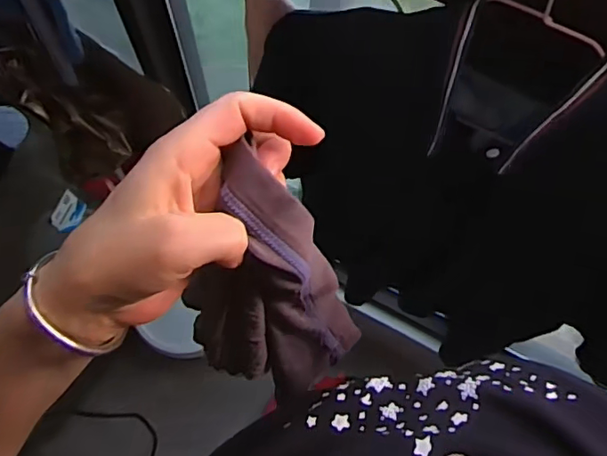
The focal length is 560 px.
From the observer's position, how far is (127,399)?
1.67 meters

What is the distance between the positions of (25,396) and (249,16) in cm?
41.1

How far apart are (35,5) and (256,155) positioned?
62.1 centimetres

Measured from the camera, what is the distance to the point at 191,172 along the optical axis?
24.7 cm

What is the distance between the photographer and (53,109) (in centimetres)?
84.3

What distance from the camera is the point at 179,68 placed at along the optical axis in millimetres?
821

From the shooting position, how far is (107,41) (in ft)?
2.67

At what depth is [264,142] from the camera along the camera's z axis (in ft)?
0.90

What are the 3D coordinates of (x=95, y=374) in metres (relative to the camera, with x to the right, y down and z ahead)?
(-0.597, 0.421, 1.603)

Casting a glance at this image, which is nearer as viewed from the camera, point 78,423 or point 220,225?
point 220,225

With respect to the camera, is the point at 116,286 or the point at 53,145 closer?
the point at 116,286

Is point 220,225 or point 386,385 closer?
point 220,225

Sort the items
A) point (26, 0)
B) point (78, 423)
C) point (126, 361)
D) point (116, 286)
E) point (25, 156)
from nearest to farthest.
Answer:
point (116, 286), point (26, 0), point (25, 156), point (78, 423), point (126, 361)

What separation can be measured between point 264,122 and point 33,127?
0.69 metres

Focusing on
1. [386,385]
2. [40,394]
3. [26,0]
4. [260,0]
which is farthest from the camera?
[26,0]

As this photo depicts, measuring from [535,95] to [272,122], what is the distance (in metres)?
0.31

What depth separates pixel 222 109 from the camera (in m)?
0.25

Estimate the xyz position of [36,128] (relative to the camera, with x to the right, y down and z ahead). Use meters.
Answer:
(-0.397, -0.147, 0.827)

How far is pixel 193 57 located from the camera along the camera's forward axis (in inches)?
33.94

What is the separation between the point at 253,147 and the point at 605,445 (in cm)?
21.3

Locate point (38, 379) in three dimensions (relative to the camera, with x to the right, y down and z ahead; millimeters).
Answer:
(-134, 77, 282)

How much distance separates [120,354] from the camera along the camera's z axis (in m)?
1.63

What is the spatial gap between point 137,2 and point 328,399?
1.810 feet
